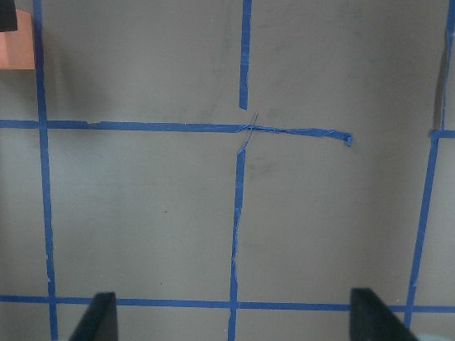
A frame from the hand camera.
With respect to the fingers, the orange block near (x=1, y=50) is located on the left.
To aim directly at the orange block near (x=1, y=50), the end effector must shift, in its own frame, up.
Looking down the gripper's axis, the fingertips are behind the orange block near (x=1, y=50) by 0.248 meters.
